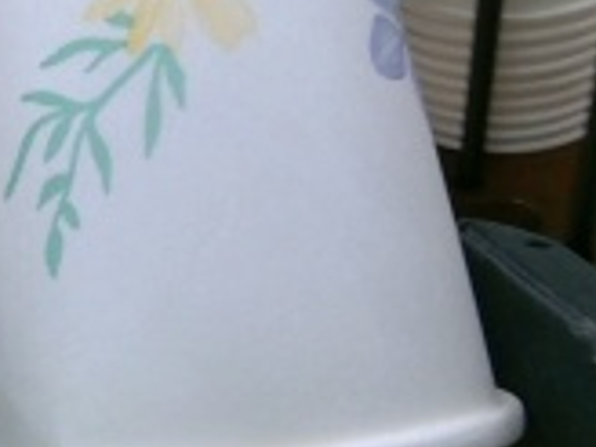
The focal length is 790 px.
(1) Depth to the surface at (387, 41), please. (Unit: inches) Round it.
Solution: 3in
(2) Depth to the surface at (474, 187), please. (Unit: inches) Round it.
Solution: 9in
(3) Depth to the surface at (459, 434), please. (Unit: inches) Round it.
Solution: 3in
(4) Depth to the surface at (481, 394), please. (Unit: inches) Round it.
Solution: 3in
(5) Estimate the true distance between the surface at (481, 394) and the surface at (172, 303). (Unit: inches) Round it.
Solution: 1in
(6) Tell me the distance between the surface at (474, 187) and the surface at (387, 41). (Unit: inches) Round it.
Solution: 7in
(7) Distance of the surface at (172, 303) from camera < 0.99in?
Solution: Nope
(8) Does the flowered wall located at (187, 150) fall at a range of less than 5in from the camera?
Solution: Yep
